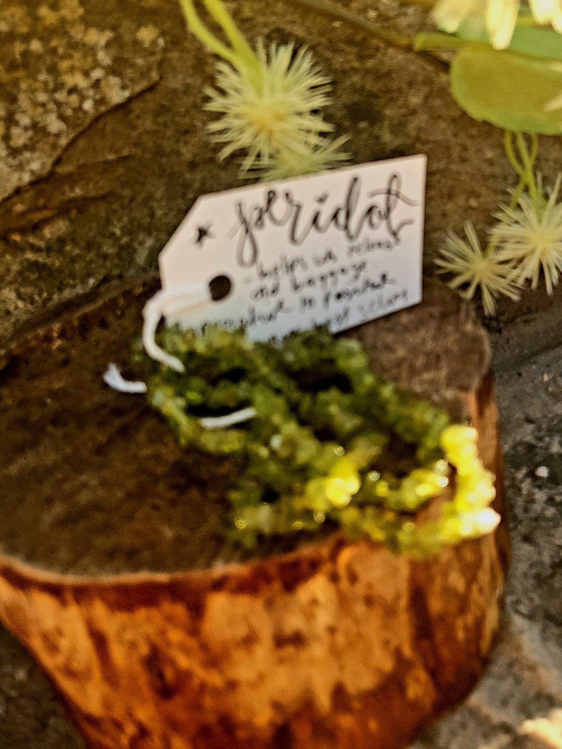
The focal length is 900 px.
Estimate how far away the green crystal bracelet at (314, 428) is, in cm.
20.4
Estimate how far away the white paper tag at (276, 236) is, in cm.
23.3
